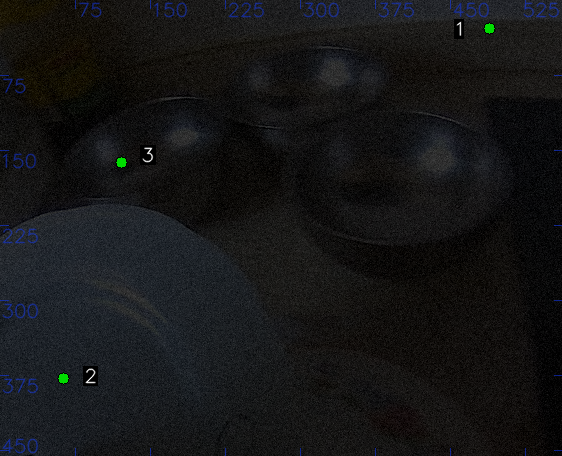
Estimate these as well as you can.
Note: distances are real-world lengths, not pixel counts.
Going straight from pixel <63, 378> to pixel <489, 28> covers 414 millimeters.
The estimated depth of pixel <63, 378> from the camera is 153 millimeters.
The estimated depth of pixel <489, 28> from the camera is 420 millimeters.
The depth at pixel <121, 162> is 379 millimeters.
